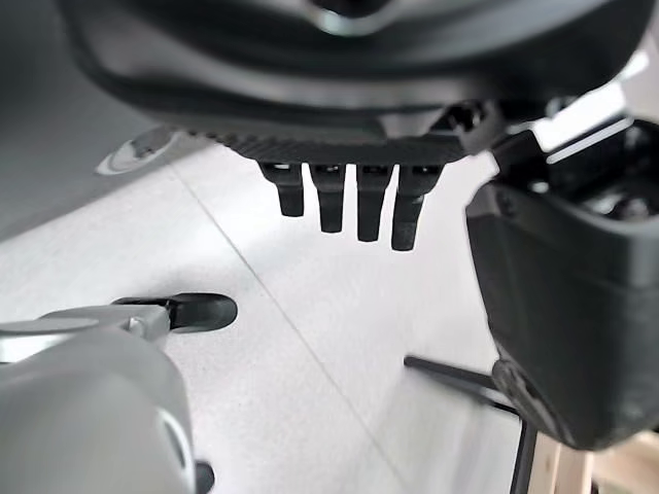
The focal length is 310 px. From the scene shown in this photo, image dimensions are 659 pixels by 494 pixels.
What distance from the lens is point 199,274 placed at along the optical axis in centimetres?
53.9

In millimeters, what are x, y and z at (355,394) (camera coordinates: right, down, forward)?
(25, 297, 661)

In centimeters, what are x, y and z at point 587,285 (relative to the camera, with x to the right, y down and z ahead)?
(6.1, 0.8, 7.8)

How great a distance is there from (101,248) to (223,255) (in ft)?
0.578

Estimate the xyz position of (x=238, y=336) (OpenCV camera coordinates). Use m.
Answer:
(-0.191, 0.146, 0.561)

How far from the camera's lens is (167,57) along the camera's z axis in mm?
51

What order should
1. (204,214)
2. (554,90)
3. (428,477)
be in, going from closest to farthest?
(554,90), (204,214), (428,477)

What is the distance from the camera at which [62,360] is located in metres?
0.150

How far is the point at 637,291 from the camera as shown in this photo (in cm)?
7.1

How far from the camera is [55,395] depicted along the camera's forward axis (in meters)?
0.129

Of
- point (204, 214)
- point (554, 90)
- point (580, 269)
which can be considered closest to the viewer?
point (554, 90)

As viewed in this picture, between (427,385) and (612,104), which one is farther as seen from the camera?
(427,385)

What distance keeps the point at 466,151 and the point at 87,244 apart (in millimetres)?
563

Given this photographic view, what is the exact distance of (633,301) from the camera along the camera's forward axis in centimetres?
7.3

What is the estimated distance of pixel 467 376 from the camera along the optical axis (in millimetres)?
593

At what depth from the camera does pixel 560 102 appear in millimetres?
70

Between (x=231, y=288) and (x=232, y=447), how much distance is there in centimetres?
27.3

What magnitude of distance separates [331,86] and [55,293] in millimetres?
567

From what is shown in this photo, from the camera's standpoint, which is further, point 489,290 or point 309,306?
point 309,306

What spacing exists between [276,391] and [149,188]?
1.374 ft

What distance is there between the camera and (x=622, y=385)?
8.3cm

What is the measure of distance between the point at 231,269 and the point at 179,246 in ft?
0.300

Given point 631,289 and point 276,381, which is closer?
point 631,289
